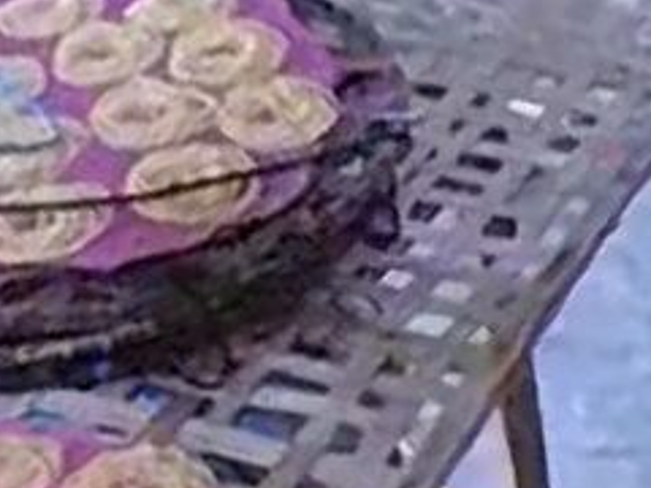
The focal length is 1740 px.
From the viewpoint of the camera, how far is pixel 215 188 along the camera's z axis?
3.293ft

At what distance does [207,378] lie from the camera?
0.977 metres

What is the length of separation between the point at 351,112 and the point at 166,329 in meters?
0.195

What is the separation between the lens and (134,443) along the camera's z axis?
0.882m

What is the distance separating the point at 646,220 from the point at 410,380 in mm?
1986

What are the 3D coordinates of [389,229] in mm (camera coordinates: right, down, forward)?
(39, -9, 1052)

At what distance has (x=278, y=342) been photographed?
96.3cm

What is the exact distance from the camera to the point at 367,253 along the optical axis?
104.0 centimetres

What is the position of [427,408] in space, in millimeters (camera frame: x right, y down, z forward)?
(53, 86, 904)

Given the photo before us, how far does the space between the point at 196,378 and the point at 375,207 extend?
15.5 cm

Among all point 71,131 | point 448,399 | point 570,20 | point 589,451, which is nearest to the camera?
point 448,399

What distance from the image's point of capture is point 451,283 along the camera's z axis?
3.443 feet

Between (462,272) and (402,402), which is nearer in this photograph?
(402,402)

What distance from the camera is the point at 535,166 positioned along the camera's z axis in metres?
1.132

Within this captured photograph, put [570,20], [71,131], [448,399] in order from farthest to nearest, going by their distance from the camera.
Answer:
[570,20] > [71,131] > [448,399]

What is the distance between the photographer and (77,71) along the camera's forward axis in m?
1.196

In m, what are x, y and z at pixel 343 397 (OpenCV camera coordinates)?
(0.009, 0.083, 0.935)

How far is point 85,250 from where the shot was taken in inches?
37.65

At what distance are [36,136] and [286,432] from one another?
0.841 feet

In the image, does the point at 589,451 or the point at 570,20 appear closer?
the point at 570,20

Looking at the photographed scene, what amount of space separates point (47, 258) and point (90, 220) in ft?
0.136

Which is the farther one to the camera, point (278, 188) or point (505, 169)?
point (505, 169)

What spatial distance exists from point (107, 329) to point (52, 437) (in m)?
0.074
